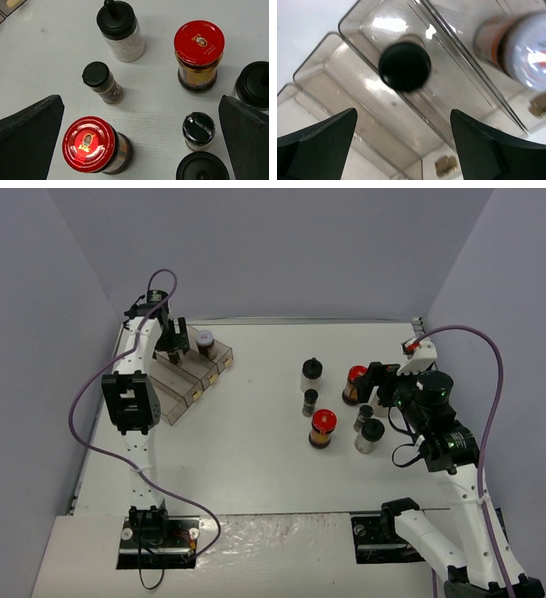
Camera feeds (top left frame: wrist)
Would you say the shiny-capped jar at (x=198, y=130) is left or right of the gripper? Right
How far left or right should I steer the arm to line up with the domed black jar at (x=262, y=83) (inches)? Right 6 in
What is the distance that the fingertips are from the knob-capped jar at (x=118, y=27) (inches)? 11 in
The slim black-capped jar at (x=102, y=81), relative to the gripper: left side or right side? Left
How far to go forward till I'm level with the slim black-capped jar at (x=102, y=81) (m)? 0.15 m
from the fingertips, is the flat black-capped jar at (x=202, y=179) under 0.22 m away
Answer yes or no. Yes
